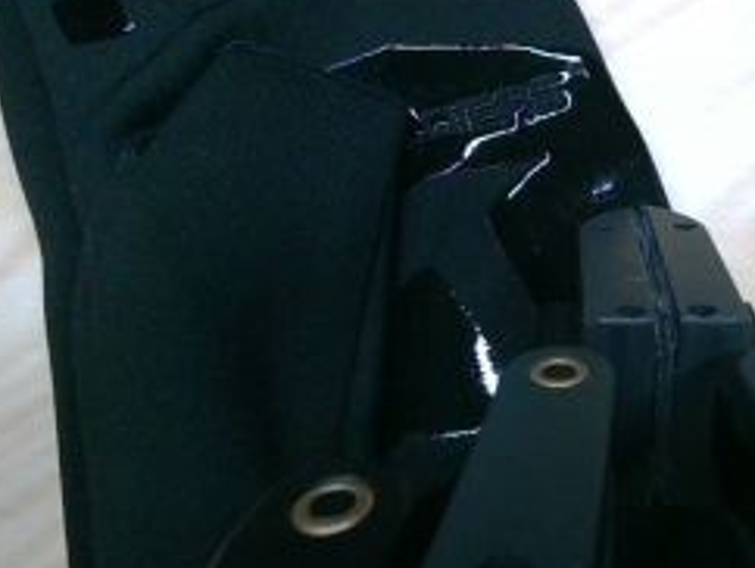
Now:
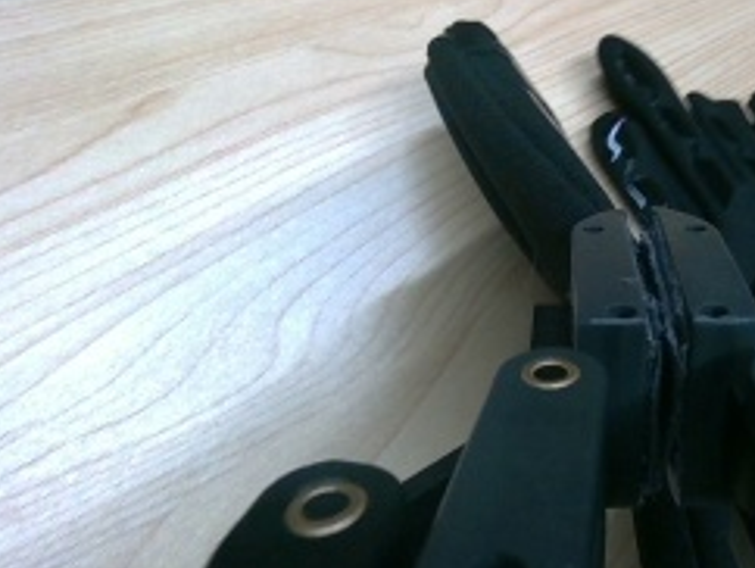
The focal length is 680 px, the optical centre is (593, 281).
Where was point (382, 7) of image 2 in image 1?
out of view
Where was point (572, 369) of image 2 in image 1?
on the gripper
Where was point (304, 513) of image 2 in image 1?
on the gripper
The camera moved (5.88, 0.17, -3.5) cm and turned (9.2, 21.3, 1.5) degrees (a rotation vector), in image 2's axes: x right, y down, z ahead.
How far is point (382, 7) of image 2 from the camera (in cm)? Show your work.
In image 1: out of view, so can't triangulate
Estimated depth: about 22.3 cm
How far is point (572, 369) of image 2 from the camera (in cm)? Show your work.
In image 1: it moves with the camera, so can't triangulate
Estimated depth: about 7.8 cm
